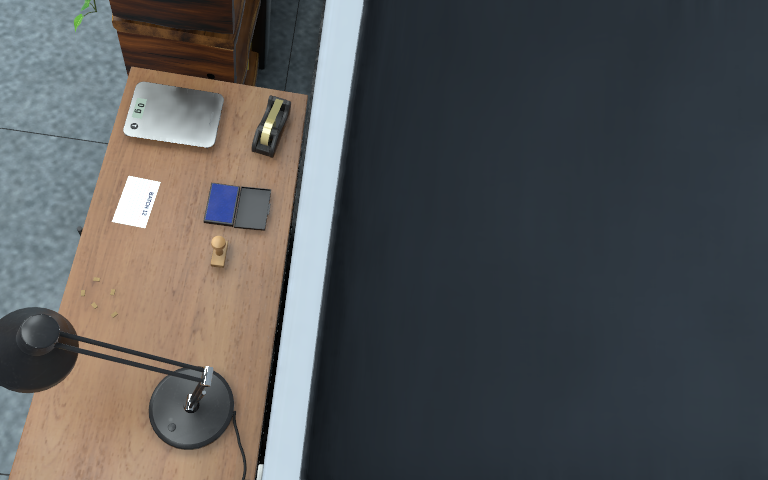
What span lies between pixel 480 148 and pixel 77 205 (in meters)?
2.317

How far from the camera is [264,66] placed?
2794 millimetres

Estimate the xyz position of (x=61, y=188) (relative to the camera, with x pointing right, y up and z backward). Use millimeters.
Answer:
(-1173, 187, -2411)

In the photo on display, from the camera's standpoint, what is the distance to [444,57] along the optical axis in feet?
1.771

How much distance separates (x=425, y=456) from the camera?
423 millimetres

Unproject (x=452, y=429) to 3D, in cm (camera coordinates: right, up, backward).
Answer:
(3.8, -10.6, -37.0)

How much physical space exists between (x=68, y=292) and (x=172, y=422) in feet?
1.225

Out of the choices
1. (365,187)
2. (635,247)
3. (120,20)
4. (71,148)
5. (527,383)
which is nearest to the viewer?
(635,247)

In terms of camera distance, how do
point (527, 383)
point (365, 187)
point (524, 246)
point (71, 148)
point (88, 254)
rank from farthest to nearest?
point (71, 148) → point (88, 254) → point (365, 187) → point (524, 246) → point (527, 383)

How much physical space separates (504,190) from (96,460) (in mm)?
1238

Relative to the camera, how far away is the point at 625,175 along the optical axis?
0.211 meters

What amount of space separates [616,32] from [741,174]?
0.095 m

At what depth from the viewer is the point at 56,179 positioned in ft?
7.947

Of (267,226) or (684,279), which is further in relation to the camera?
(267,226)

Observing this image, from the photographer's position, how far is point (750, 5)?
0.526ft

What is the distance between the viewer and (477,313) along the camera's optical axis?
352mm

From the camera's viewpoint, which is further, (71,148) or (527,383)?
(71,148)

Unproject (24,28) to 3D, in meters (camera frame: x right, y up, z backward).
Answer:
(-1.455, 0.856, -2.683)

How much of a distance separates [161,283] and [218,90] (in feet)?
1.815

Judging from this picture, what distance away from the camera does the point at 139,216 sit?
153.8 centimetres

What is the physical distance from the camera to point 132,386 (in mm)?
1372

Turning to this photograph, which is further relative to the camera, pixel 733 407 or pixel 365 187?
pixel 365 187

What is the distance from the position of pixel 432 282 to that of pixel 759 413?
33.5cm
